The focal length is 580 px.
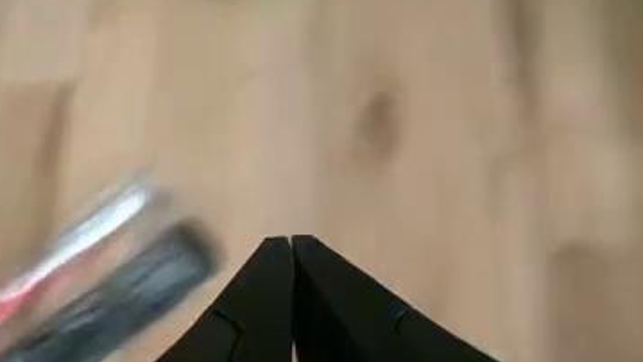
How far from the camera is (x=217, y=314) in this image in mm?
72

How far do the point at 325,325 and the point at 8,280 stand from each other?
0.242 m

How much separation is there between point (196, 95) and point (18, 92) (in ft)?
0.321

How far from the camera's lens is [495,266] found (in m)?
0.277

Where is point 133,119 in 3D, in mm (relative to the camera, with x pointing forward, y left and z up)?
(291, 98, 32)

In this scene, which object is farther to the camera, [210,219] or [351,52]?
[351,52]

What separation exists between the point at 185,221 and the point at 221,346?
0.219 m

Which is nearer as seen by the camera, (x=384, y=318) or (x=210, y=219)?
(x=384, y=318)

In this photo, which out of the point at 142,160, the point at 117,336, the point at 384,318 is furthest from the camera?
the point at 142,160

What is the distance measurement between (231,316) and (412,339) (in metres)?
0.022

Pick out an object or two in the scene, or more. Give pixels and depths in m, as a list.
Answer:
- slim tube (79, 303): 0.258 m

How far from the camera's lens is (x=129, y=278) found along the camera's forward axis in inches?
10.32

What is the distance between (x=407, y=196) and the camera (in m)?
0.285

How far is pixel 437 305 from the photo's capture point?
27.1 centimetres

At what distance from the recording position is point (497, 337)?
0.879 feet

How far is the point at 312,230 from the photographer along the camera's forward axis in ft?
0.913

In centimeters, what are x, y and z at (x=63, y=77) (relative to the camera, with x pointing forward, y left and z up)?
(29.7, 14.0, 5.6)

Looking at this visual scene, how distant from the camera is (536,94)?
304 mm
